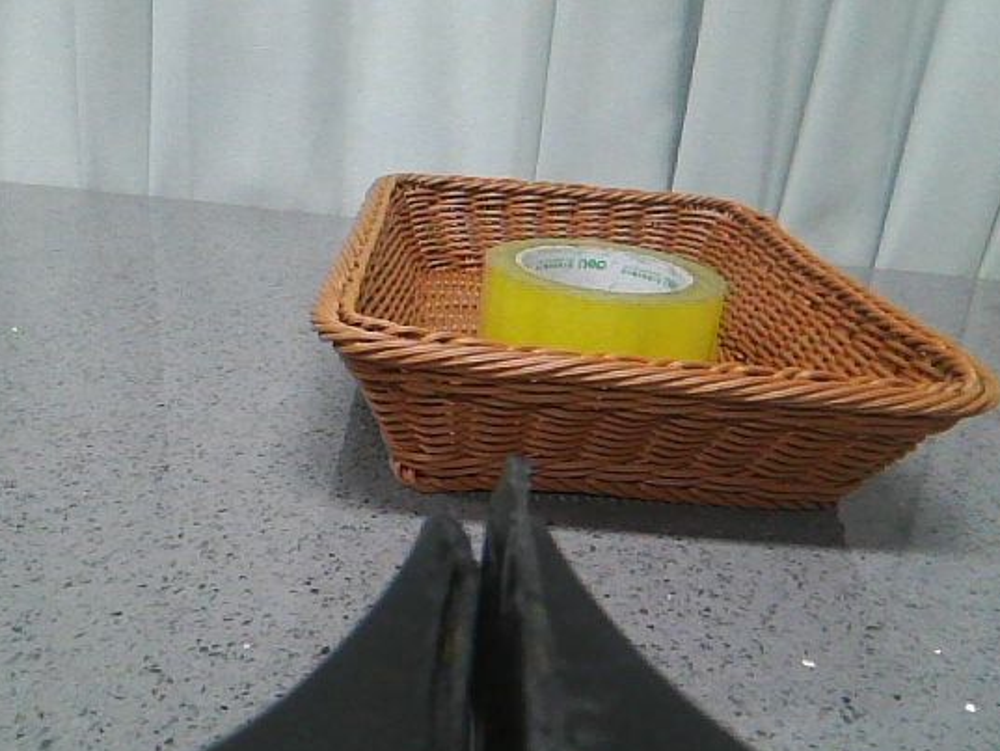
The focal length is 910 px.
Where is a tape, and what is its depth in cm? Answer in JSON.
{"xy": [585, 295], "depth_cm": 37.3}
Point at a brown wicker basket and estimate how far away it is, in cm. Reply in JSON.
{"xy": [829, 382], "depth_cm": 29.8}
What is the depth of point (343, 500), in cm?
32.7
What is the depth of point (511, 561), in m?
0.101
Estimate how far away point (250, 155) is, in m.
0.754
